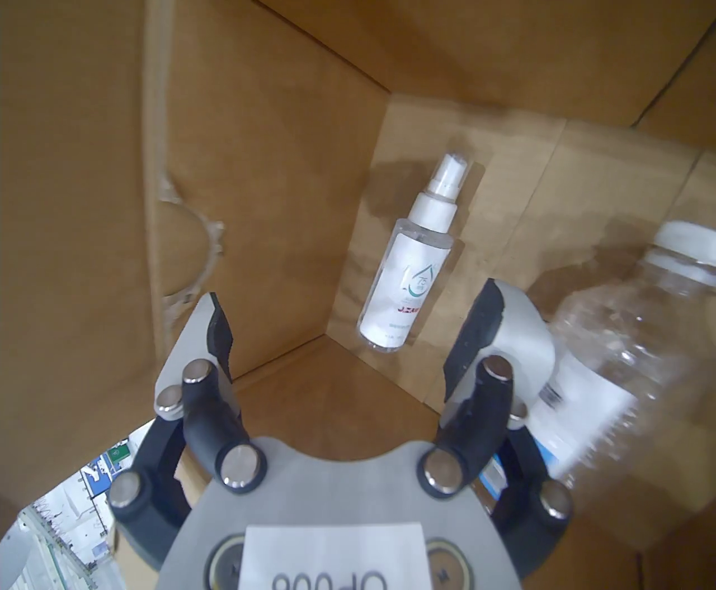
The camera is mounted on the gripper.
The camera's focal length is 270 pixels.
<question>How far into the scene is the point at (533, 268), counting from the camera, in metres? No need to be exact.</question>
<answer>0.15 m.</answer>
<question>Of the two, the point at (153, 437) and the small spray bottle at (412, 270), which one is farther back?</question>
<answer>The small spray bottle at (412, 270).</answer>
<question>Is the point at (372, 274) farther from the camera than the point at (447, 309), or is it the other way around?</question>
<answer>The point at (372, 274).</answer>
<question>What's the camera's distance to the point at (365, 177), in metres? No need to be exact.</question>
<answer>0.20 m.</answer>
